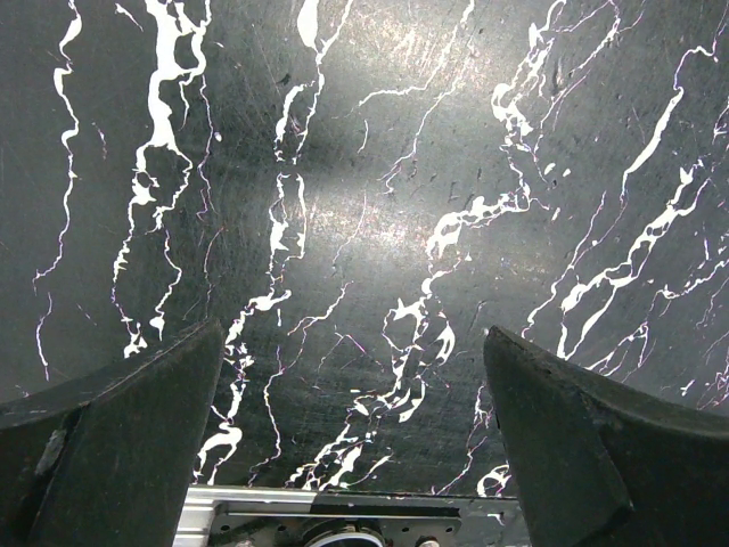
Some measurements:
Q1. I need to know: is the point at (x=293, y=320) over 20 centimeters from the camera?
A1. yes

